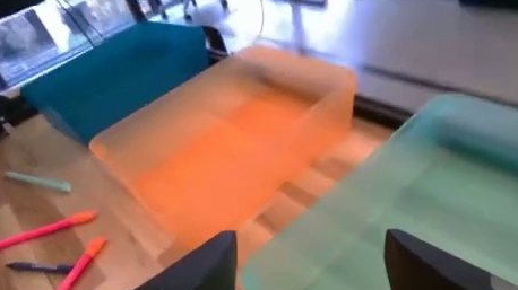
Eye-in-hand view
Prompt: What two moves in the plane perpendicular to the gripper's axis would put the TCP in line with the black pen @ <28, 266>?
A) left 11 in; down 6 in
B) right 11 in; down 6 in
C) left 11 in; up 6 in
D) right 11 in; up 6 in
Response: A

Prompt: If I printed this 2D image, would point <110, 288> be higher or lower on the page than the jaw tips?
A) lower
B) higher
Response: A

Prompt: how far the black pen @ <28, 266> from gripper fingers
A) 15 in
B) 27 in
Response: A

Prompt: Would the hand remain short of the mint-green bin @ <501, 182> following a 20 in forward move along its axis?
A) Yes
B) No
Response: B

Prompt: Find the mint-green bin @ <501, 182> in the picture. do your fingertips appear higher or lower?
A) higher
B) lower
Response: B

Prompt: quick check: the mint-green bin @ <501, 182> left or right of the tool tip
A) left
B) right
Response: B

